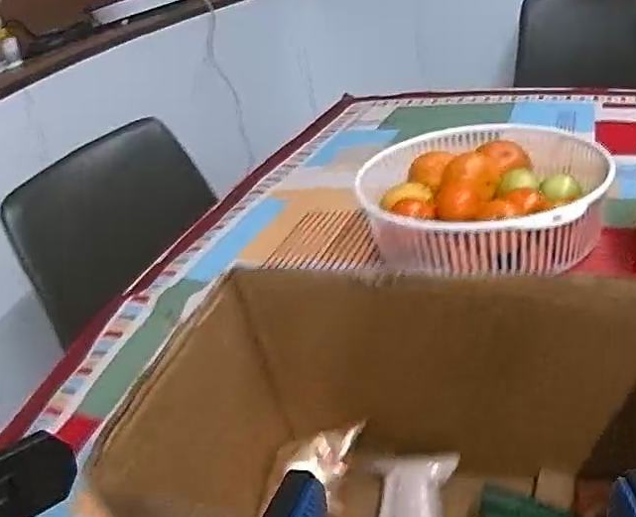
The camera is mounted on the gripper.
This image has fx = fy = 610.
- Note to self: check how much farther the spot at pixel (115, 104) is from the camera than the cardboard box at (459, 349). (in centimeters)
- The spot at pixel (115, 104) is farther by 101.4 centimetres.
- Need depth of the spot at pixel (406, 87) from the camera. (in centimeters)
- Roughly 201.0 centimetres from the viewpoint.
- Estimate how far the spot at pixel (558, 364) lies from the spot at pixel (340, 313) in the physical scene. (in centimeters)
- Around 11.2 centimetres.
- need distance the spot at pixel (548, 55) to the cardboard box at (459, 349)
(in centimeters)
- About 144.1 centimetres.
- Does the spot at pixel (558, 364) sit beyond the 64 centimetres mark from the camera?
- nope
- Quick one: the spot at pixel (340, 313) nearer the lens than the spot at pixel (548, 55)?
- yep
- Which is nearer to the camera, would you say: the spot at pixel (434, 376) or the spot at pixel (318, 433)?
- The spot at pixel (434, 376) is in front.
